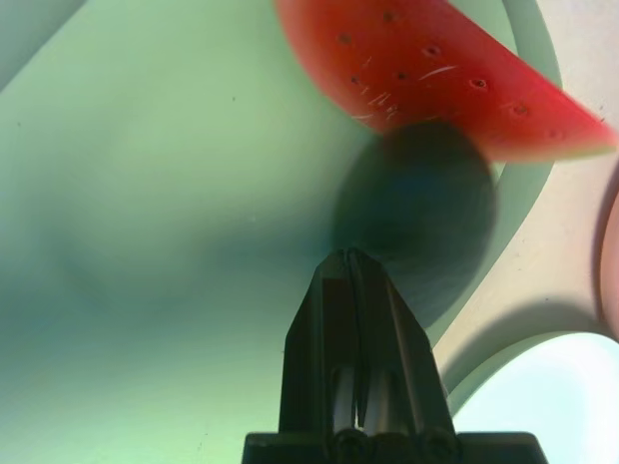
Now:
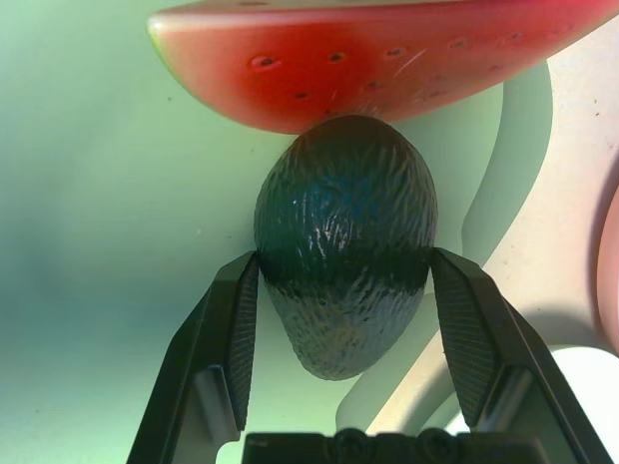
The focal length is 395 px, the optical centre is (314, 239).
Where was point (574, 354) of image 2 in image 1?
[579, 340]
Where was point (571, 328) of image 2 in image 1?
[576, 318]
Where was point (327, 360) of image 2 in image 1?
hidden
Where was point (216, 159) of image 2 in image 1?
[270, 155]
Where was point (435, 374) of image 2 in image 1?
[454, 355]
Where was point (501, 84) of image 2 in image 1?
hidden
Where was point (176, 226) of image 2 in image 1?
[234, 213]
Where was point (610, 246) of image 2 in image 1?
[612, 243]
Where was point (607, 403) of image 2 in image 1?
[608, 388]
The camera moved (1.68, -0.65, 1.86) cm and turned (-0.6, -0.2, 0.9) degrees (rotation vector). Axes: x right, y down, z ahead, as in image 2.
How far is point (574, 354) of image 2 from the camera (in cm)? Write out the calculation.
Same point in image 1: (579, 340)
Lens distortion: small
Corrected for the turn = (579, 340) rotated by (0.6, 0.2, -0.9) degrees = (582, 332)
Disparity in y = 332 − 354 = -22 px
Pixels from centre = 332 − 239 = 93 px
Depth = (focal length × move down − pixels from centre × move ahead) ÷ disparity = (395 × (-0.65) − 93 × 1.86) ÷ (-22) = (-256.75 − 172.98) ÷ (-22) = -429.73 ÷ (-22) = 19.5 cm
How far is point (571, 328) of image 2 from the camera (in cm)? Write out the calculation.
Same point in image 1: (576, 318)
Lens distortion: small
Corrected for the turn = (576, 318) rotated by (0.6, 0.2, -0.9) degrees = (579, 310)
Disparity in y = 310 − 328 = -18 px
Pixels from centre = 310 − 239 = 71 px
Depth = (focal length × move down − pixels from centre × move ahead) ÷ disparity = (395 × (-0.65) − 71 × 1.86) ÷ (-18) = (-256.75 − 132.06) ÷ (-18) = -388.81 ÷ (-18) = 21.6 cm
